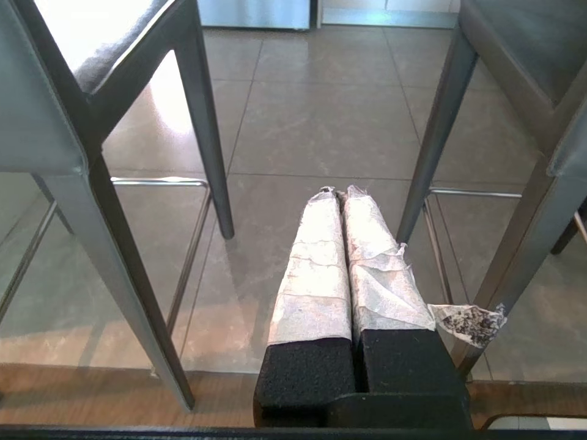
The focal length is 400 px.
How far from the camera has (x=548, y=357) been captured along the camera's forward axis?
75.1 centimetres

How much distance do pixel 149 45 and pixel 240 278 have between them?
55.8 cm

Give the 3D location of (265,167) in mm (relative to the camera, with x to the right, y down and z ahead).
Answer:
(-81, -155, 1177)

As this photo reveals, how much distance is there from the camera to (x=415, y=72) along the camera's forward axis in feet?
5.31

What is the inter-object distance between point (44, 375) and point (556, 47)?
93.6 centimetres

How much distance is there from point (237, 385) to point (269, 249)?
1.079ft

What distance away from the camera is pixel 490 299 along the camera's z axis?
45.8 cm

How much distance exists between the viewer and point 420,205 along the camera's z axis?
851 mm

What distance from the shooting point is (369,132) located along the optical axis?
4.278ft

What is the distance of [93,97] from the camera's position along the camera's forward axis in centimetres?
33.3

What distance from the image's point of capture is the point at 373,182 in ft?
3.70

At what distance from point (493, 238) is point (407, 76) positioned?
87.9 centimetres

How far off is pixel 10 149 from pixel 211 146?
0.46 metres

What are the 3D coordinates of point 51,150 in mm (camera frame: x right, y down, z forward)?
(-185, -53, 308)

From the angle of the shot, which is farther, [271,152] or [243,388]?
[271,152]

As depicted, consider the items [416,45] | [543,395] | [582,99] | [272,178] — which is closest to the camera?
[582,99]

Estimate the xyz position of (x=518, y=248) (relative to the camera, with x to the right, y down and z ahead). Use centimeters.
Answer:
(22.9, 2.9, 39.6)

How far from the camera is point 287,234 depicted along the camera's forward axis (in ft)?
3.24

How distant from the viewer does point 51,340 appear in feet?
2.55

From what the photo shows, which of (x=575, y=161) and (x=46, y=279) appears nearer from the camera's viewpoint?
(x=575, y=161)

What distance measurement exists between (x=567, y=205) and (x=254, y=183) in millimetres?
853

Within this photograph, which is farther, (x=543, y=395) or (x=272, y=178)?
(x=272, y=178)

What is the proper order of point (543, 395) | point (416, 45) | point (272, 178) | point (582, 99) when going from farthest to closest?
point (416, 45) > point (272, 178) > point (543, 395) > point (582, 99)
